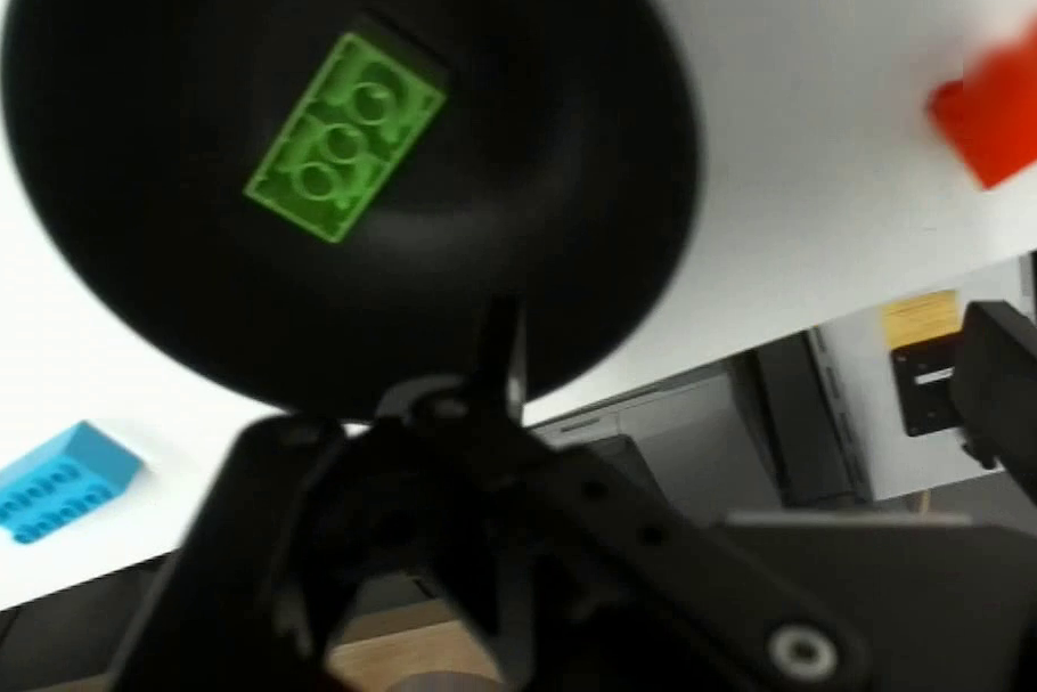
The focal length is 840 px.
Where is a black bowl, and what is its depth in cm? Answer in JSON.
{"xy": [558, 155], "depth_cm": 26.7}
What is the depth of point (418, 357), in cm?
27.3
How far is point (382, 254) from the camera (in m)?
0.285
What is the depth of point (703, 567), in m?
0.078
